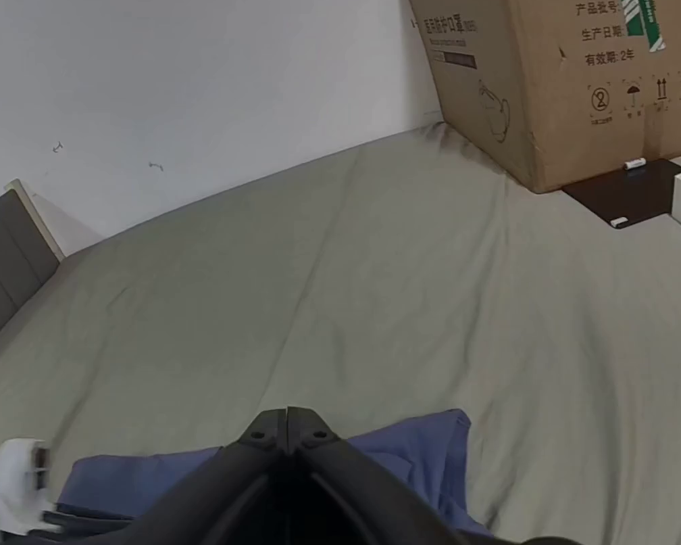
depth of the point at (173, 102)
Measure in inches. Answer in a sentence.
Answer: I'd say 40.6 inches.
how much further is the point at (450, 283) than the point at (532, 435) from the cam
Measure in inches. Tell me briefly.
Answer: About 7.7 inches further away.
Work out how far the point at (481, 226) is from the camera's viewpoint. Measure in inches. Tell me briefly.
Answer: 22.7 inches.
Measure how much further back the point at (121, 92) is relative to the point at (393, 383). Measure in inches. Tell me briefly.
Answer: About 23.5 inches further away.
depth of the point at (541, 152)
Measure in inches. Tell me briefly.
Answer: 22.6 inches or so.
